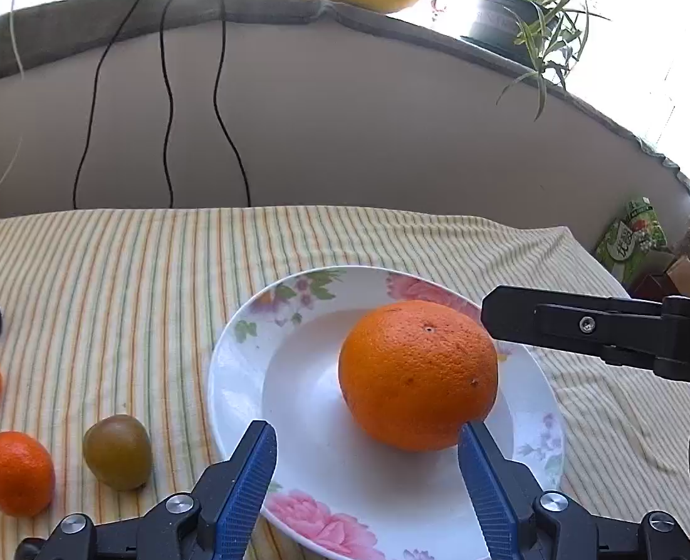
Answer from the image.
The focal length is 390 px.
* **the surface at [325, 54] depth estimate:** 39.3 centimetres
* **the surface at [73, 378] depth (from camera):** 16.5 centimetres
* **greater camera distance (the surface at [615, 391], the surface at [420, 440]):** the surface at [615, 391]
